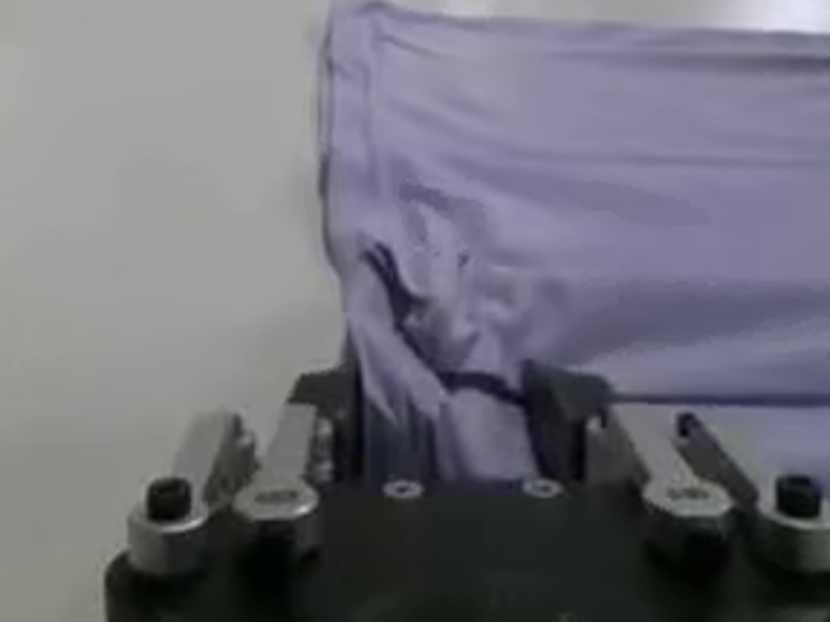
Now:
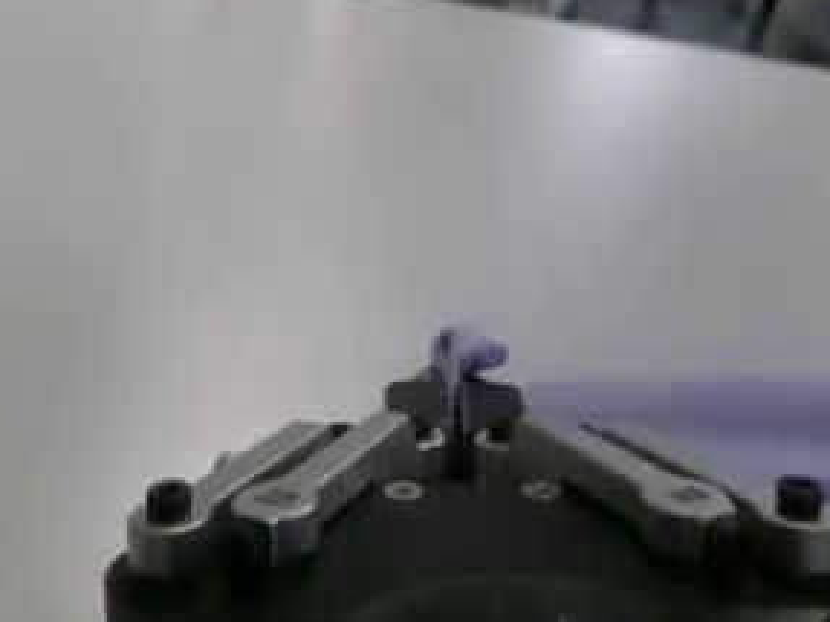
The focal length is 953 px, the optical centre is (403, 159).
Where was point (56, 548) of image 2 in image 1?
out of view
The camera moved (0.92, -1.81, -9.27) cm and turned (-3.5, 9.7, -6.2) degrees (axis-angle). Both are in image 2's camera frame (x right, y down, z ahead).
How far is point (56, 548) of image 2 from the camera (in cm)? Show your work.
Match in image 1: out of view, so can't triangulate
Depth by eye: about 24.0 cm
